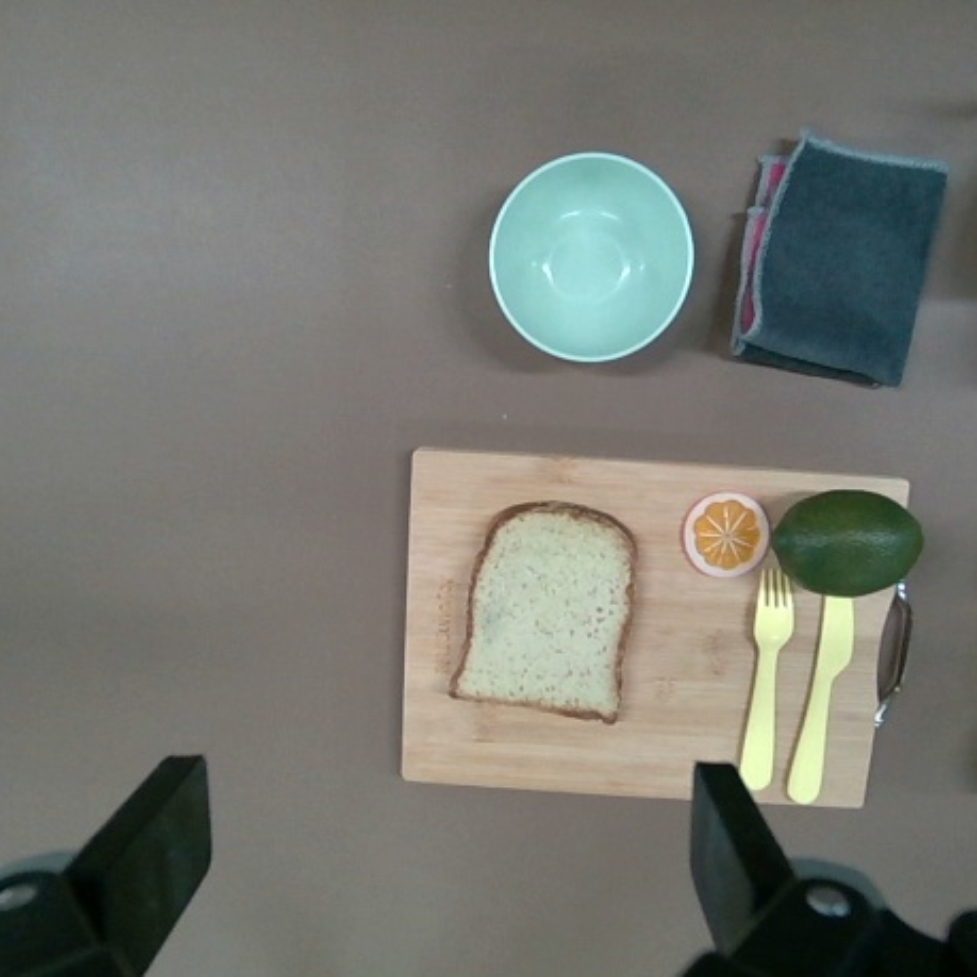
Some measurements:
### If x were measured leftward from the right edge, which of the cutting board at <688, 658> and the image centre would have the higher x, the centre or the object?
The centre.

### If one sentence says the cutting board at <688, 658> is not left of centre and another says the cutting board at <688, 658> is not right of centre, which sentence is wrong, the first or the second?
The second.

